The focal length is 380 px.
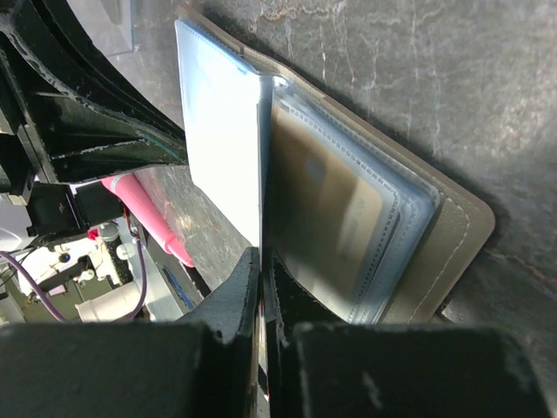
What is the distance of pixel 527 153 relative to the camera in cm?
7.4

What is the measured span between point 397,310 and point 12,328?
10.5cm

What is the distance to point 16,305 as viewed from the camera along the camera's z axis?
0.889 metres

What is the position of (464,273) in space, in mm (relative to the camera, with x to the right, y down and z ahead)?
(47, 16, 96)

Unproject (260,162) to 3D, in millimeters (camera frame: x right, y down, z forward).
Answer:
(-7, -18, 143)

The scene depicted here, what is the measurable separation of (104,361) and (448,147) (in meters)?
0.083

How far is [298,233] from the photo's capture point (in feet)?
0.466

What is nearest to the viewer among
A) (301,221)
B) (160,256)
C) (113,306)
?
(301,221)

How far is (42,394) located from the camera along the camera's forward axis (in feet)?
0.096

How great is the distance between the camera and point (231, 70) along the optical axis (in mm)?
142

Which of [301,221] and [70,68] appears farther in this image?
[70,68]

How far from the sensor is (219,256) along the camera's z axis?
10.89 inches

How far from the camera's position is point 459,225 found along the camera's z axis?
0.089 m

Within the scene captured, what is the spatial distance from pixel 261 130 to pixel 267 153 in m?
0.010

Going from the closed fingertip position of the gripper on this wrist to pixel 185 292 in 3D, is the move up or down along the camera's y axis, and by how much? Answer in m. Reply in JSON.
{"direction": "down", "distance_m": 0.079}

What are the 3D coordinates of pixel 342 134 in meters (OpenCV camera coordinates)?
(0.018, -0.021, 0.108)

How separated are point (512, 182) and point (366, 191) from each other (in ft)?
0.115

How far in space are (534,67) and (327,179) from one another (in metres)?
0.060

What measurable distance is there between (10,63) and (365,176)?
0.143 metres

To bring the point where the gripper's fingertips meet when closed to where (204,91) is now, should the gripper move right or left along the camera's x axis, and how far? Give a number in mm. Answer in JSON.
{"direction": "left", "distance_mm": 27}

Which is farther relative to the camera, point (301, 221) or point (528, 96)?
point (301, 221)

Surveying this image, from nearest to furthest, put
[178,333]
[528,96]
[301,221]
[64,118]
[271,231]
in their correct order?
[178,333] → [528,96] → [301,221] → [271,231] → [64,118]

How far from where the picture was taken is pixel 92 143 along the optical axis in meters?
0.196

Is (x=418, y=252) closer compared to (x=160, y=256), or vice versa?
(x=418, y=252)

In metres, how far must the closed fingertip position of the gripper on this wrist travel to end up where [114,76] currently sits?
0.123

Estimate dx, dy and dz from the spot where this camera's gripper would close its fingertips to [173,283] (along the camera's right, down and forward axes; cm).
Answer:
(-12.5, 7.6, 31.7)

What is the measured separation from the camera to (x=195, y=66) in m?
0.167
